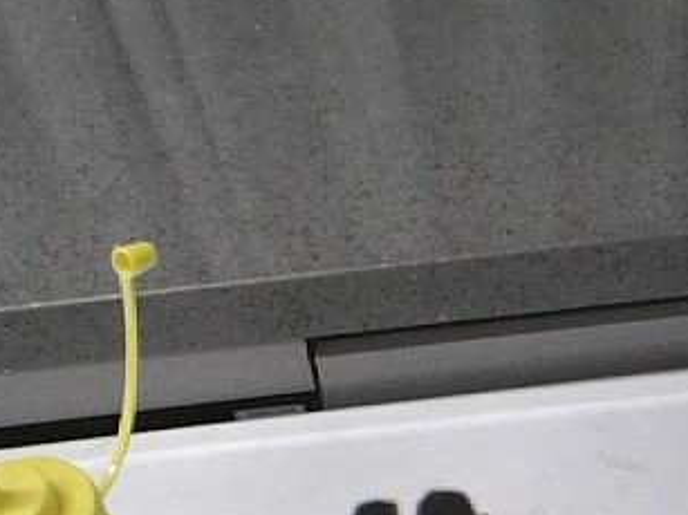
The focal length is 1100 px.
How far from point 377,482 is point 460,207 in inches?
5.85

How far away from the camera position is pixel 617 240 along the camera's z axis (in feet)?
1.736

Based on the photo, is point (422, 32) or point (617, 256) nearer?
point (617, 256)

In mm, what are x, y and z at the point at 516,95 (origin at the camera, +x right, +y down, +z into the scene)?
(106, -100, 676)

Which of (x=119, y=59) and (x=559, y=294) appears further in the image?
(x=119, y=59)

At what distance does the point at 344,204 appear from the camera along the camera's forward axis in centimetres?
59.8

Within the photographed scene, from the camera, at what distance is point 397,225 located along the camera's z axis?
572mm

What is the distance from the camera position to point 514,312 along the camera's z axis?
0.554 metres

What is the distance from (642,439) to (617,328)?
0.212 ft

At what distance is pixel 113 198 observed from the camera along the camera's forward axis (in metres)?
0.648

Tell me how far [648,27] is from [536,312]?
248mm

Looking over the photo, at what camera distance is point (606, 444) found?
1.796 ft

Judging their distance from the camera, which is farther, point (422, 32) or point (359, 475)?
point (422, 32)

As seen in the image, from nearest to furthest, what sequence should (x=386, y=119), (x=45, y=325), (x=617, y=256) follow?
(x=617, y=256) < (x=45, y=325) < (x=386, y=119)

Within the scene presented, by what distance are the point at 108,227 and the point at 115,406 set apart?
100 millimetres

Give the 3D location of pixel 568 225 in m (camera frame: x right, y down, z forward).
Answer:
(0.112, -0.016, 0.546)

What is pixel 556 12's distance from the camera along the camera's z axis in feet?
2.543

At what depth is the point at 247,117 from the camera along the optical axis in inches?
27.93

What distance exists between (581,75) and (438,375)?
220mm

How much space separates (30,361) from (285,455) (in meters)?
0.141

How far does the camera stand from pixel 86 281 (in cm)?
57.9

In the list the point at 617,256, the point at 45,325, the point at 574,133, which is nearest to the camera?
the point at 617,256

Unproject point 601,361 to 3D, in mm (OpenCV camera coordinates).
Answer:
(140, 57, 592)
